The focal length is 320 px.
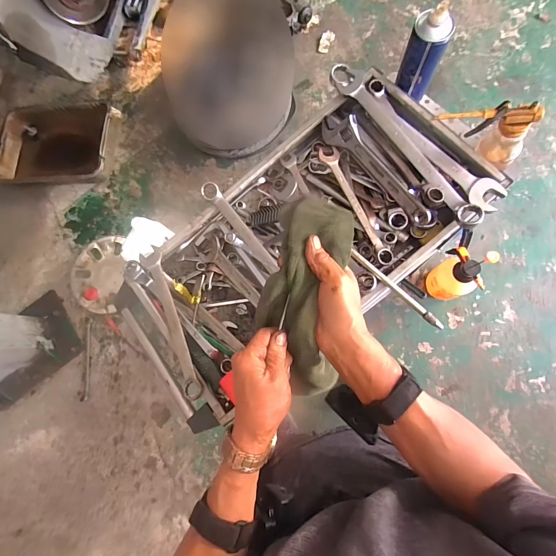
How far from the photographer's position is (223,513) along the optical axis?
0.994ft

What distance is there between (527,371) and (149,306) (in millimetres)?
1275

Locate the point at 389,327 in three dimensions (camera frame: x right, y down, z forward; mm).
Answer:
(435, 193, 1235)

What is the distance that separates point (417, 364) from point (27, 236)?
5.710 ft

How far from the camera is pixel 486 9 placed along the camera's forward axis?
4.383 feet

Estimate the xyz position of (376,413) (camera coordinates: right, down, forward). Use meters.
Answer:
(0.106, 0.146, 0.343)

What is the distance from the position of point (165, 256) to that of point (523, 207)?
4.302ft

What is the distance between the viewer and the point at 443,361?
1186mm

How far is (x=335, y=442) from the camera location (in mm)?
459

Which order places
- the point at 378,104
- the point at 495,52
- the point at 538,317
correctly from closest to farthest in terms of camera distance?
1. the point at 378,104
2. the point at 538,317
3. the point at 495,52

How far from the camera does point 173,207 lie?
1.519 m

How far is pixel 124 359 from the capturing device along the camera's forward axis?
4.476 ft

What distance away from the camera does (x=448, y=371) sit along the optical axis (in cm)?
118.0

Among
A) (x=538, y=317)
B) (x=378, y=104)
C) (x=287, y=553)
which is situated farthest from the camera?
(x=538, y=317)

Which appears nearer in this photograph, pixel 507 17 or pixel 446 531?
pixel 446 531

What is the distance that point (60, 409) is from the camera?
1.354m

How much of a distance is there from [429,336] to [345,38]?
1.388 meters

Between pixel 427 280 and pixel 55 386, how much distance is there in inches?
63.07

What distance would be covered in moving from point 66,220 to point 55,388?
2.407 ft

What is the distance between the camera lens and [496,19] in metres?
1.345

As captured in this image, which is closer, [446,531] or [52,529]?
[446,531]

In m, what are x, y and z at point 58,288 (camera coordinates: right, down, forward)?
(-0.993, 0.047, 1.423)

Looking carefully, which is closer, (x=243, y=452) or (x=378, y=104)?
(x=243, y=452)
